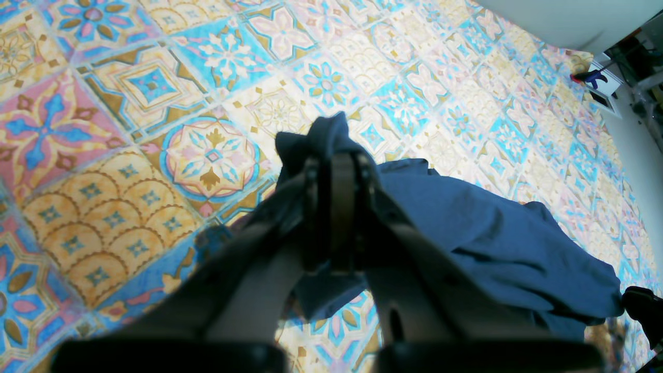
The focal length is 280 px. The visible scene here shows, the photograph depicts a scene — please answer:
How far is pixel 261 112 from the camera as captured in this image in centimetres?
30.9

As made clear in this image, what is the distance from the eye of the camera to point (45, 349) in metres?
0.176

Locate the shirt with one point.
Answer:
[492, 227]

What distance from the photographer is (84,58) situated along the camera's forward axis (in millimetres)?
254

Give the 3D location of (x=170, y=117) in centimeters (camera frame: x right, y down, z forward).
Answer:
(-15.7, -6.8, 26.6)

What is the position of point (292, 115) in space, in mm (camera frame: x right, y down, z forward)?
(-51, -85, 325)

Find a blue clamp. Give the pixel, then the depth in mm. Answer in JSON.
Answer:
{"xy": [593, 78], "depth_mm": 856}

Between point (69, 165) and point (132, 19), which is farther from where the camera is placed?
point (132, 19)

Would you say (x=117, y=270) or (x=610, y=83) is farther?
(x=610, y=83)

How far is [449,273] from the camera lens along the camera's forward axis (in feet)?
0.214

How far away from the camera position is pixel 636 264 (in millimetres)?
568

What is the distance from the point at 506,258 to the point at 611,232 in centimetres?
42.9

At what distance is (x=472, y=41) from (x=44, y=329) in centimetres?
77.2

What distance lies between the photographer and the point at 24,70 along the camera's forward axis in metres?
0.231

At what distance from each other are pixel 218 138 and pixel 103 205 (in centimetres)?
10.9

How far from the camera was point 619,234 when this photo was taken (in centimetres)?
58.5

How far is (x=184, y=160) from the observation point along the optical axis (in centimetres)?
25.6

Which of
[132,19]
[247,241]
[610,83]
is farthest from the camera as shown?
[610,83]

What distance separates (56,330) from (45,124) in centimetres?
15.8
